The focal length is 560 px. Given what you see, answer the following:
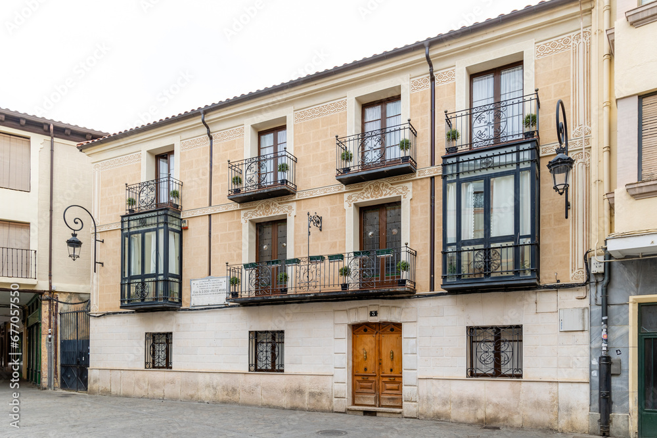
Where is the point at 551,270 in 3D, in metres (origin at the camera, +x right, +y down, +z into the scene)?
(4.53, 1.04, 11.34)

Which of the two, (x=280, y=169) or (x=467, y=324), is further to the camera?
(x=280, y=169)

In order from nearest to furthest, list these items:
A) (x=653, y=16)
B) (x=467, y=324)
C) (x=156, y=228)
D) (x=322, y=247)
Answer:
(x=653, y=16) < (x=467, y=324) < (x=322, y=247) < (x=156, y=228)

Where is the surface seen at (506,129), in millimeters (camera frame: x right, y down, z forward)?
(3881, -1951, 12188)

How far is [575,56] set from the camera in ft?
37.9

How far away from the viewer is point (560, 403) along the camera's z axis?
35.6 feet

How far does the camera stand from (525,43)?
12148 mm

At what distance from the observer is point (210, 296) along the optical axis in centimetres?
1619

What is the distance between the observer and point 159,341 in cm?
1736

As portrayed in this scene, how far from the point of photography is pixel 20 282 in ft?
62.6

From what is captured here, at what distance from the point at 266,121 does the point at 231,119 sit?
126 centimetres

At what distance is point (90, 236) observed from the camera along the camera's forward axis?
21625 millimetres

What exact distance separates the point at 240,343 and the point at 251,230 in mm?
3176

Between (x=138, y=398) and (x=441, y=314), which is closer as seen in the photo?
(x=441, y=314)

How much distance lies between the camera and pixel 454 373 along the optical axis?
39.9ft

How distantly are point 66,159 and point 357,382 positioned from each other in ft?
47.3

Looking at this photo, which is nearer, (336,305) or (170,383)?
(336,305)

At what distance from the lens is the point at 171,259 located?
1695 centimetres

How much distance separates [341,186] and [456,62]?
4.05 meters

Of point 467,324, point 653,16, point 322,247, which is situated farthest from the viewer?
point 322,247

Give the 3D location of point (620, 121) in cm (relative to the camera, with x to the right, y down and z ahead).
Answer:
(530, -178, 1012)

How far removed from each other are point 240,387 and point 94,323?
6694 millimetres

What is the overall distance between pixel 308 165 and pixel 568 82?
6.61 meters
